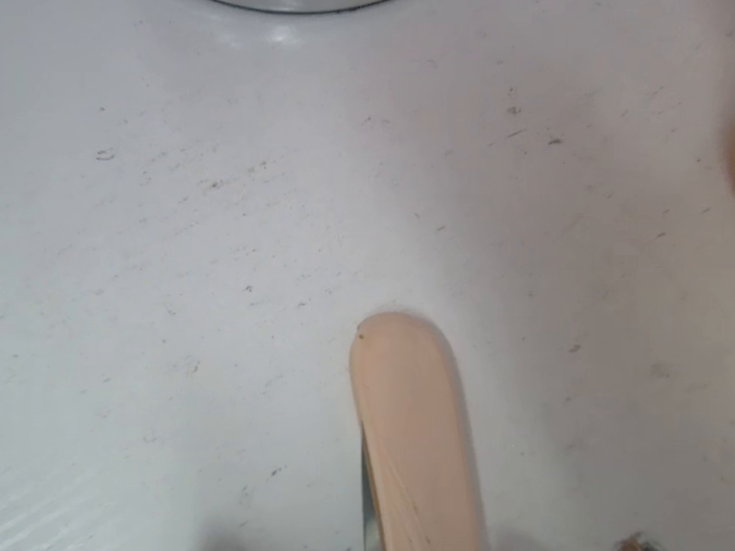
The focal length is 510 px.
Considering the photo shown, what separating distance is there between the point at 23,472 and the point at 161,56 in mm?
126

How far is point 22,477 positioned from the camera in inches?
4.07

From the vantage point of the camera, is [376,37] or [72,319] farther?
[376,37]

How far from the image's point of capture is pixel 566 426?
133mm

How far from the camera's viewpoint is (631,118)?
0.180m

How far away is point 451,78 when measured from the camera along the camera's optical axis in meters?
0.176

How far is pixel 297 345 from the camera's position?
129mm

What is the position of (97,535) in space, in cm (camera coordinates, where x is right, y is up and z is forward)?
(-5.9, -5.4, 10.1)

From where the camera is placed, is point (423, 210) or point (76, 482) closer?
point (76, 482)

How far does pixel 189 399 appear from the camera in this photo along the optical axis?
0.118 metres

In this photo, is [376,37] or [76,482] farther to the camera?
[376,37]

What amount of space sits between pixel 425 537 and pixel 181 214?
97mm

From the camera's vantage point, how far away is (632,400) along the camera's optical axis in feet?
0.456

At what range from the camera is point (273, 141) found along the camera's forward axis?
15.5 cm

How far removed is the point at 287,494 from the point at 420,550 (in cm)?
3.0

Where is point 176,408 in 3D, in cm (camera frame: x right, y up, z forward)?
(-4.6, -3.0, 11.6)

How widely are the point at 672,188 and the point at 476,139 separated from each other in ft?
0.185
